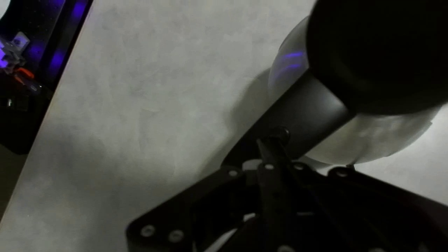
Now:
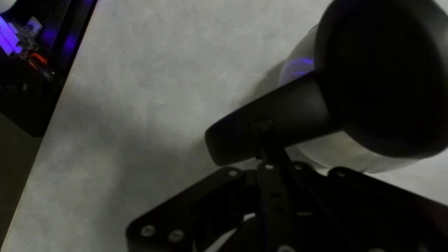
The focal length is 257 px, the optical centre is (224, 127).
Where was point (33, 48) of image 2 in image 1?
[20, 63]
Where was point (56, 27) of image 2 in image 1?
[44, 41]
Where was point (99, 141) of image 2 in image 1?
[89, 154]
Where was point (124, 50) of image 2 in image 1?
[114, 61]
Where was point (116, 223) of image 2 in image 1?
[107, 240]
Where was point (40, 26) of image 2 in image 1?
[27, 40]
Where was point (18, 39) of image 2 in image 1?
[4, 53]
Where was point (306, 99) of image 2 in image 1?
moved
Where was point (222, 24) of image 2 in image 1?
[212, 32]
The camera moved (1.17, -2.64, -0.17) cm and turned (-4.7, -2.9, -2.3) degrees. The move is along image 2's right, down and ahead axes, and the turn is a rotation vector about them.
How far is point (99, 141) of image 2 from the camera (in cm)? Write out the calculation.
In image 1: (89, 154)
Lens distortion: small
Corrected for the turn = (89, 154) rotated by (4.7, 2.9, 2.3) degrees = (105, 127)
Parallax in y = 127 − 141 = -14 px
Pixels from centre = 127 − 127 = 0 px
Depth = (focal length × move down − pixels from centre × move ahead) / parallax = (257 × (-2.64) − 0 × (-0.17)) / (-14) = (-678.48 − 0) / (-14) = -678.48 / (-14) = 48.5 cm
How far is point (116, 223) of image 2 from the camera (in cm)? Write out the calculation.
In image 1: (107, 240)
Lens distortion: small
Corrected for the turn = (107, 240) rotated by (4.7, 2.9, 2.3) degrees = (122, 209)
Parallax in y = 209 − 223 = -14 px
Pixels from centre = 209 − 127 = 82 px
Depth = (focal length × move down − pixels from centre × move ahead) / parallax = (257 × (-2.64) − 82 × (-0.17)) / (-14) = (-678.48 − (-13.94)) / (-14) = -664.54 / (-14) = 47.5 cm
